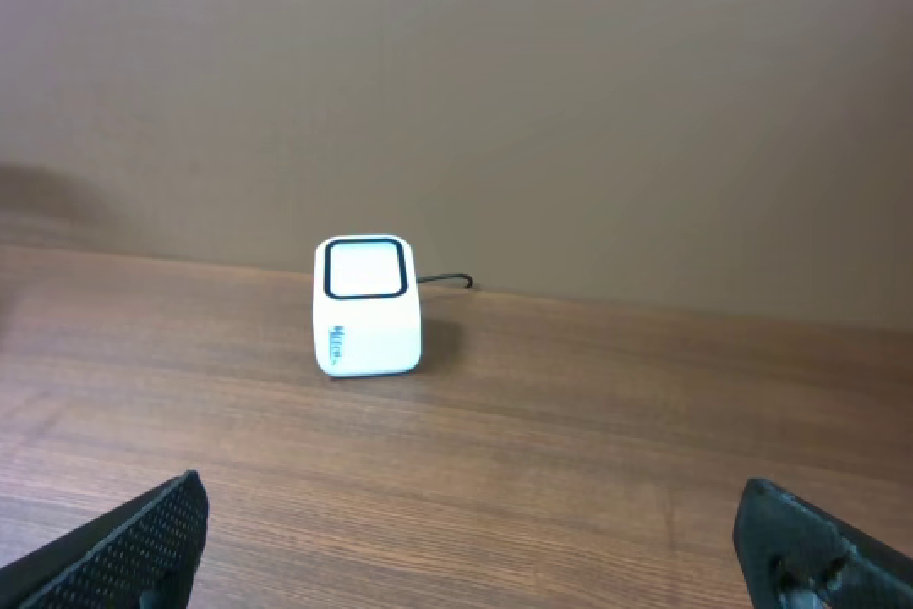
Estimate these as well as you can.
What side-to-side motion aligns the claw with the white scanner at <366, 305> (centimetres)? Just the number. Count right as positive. -9.0
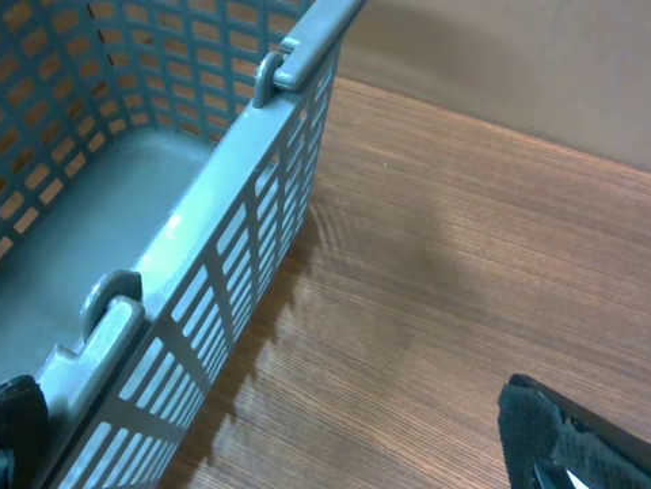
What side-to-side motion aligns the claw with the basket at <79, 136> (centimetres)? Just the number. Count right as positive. -19.4
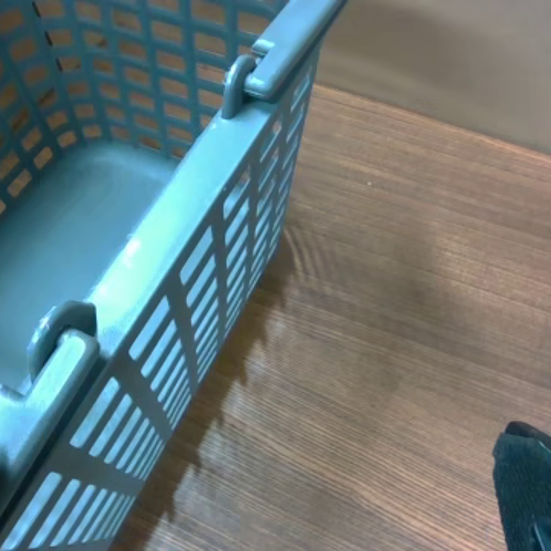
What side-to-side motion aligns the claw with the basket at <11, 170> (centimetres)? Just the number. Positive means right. -20.5
